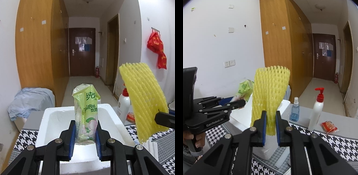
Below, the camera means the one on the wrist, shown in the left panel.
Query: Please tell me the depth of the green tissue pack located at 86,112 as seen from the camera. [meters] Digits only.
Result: 0.107
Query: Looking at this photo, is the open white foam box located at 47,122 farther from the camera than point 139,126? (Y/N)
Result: Y
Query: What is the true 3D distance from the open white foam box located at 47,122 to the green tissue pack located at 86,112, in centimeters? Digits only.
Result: 12.7
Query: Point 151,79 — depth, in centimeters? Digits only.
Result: 11.4
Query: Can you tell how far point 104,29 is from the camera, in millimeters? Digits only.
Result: 2682
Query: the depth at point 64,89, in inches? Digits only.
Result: 93.8
